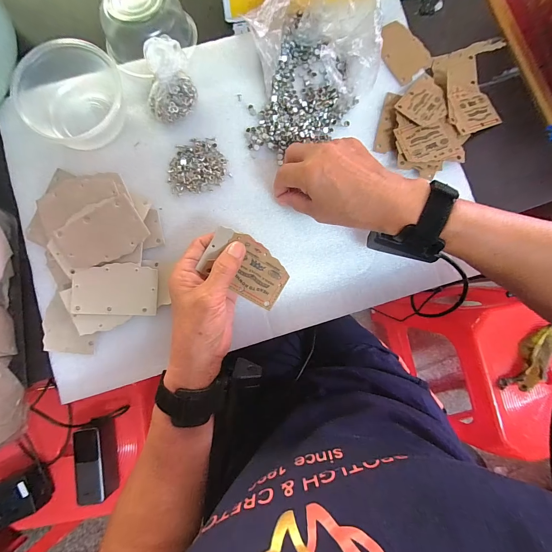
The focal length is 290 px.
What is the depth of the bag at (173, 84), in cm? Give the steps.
Edge pixels: (165, 34), (174, 122)
True size ≈ 9.9 cm
Apparent size = √((174 − 165)² + (122 − 34)²) = 88 px
Depth = focal length × true size / apparent size = 290 × 9.9 / 88 = 32.6 cm
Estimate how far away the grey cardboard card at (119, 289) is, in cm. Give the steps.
Edge pixels: (71, 287), (157, 290)
True size ≈ 9.4 cm
Apparent size = √((157 − 71)² + (290 − 287)²) = 86 px
Depth = focal length × true size / apparent size = 290 × 9.4 / 86 = 31.7 cm
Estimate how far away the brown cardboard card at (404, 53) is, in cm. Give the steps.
Edge pixels: (383, 27), (417, 73)
True size ≈ 7.2 cm
Apparent size = √((417 − 383)² + (73 − 27)²) = 57 px
Depth = focal length × true size / apparent size = 290 × 7.2 / 57 = 36.6 cm
